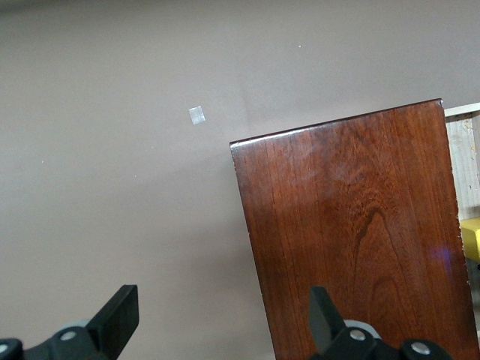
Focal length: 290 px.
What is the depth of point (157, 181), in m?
0.560
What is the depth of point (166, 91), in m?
0.545
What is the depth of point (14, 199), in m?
0.567
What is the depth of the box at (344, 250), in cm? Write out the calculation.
True size ~ 25.2 cm
Edges: (256, 268), (460, 228)
Size in pixels = sqrt((460 - 256)**2 + (268 - 228)**2) = 208 px
Depth = focal length * true size / size in pixels = 290 * 25.2 / 208 = 35.1 cm
